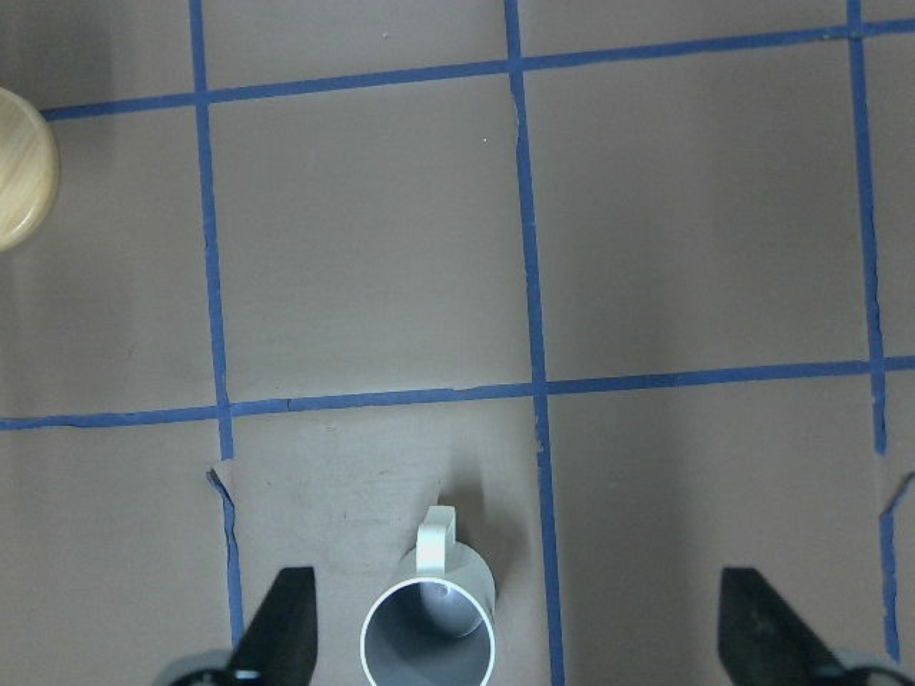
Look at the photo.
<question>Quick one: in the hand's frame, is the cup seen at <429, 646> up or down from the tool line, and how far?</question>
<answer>Move 19.0 cm down.</answer>
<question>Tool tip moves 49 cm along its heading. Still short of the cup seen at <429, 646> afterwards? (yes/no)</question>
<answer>no</answer>
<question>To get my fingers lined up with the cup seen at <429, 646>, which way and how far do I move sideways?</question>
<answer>From here, 3.7 cm left.</answer>
